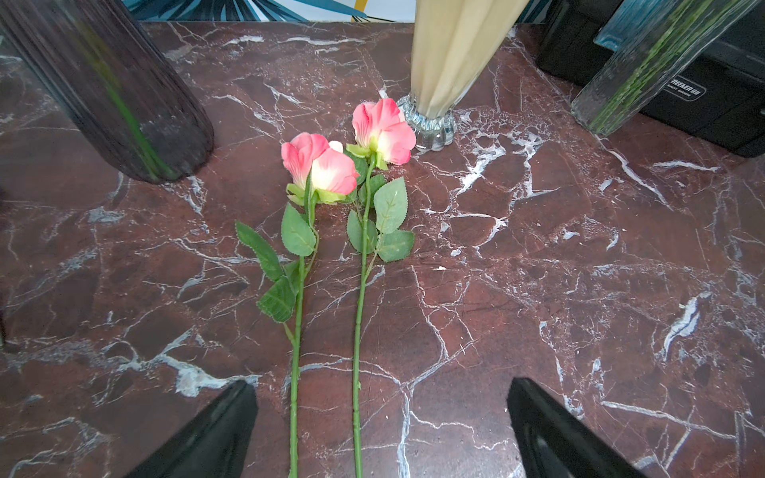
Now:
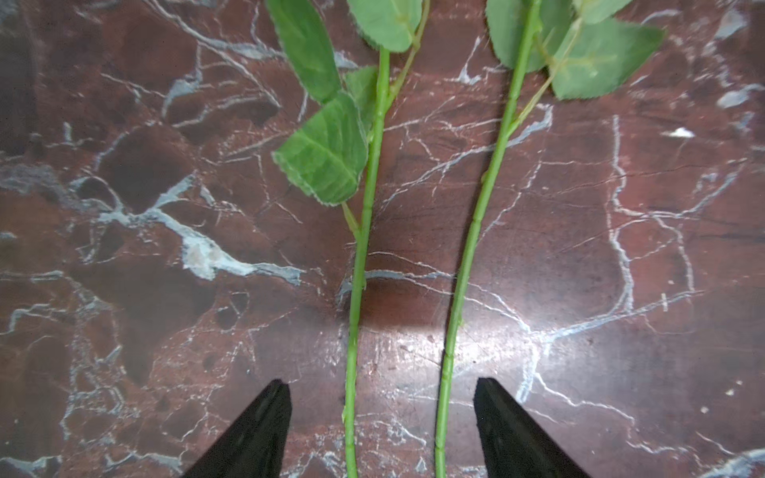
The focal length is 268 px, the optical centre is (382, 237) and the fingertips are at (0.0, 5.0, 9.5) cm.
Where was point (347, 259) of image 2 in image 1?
[288, 362]
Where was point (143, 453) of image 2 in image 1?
out of view
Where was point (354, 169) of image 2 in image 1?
[289, 306]
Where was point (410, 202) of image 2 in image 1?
[322, 321]
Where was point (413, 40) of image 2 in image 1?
[313, 250]
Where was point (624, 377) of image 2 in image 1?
[458, 400]
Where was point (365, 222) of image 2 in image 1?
[297, 334]
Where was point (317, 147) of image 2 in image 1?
[273, 297]
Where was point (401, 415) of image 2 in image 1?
[330, 465]
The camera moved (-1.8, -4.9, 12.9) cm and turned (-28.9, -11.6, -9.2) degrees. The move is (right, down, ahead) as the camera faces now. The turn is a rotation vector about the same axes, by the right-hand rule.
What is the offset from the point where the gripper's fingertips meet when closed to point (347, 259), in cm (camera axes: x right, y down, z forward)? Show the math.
In image 1: (288, 362)
Lens distortion: small, but non-square pixels can throw off triangulation
Depth ≈ 14.3 cm
Right of the camera = (x − centre x) × depth / focal length = (347 − 382) × 14.3 / 268 = -1.9 cm
Down from the camera = (y − centre y) × depth / focal length = (259 − 237) × 14.3 / 268 = 1.2 cm
From the fingertips = (right, down, depth) − fingertips = (-1.9, 1.2, 14.3) − (0.0, 5.0, 9.5) = (-1.9, -3.8, 4.8) cm
Between the fingers? no
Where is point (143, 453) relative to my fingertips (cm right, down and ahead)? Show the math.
In image 1: out of view, so can't triangulate
Depth ≈ 15.8 cm
Right of the camera ≈ -14.1 cm
Down from the camera ≈ 11.9 cm
From the fingertips = (right, down, depth) − fingertips = (-14.1, 11.9, 15.8) − (0.0, 5.0, 9.5) = (-14.1, 6.9, 6.3) cm
Between the fingers? no
